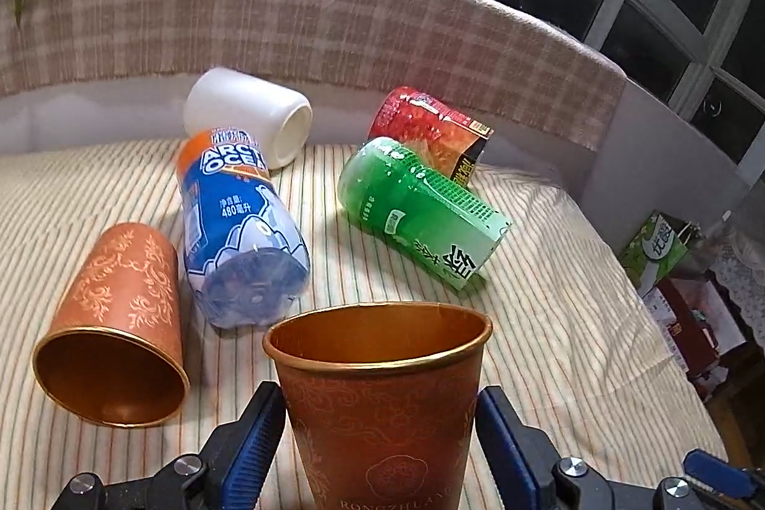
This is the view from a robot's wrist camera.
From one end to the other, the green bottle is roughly 116 millimetres.
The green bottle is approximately 58 millimetres in width.
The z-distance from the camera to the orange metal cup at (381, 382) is 87 millimetres.
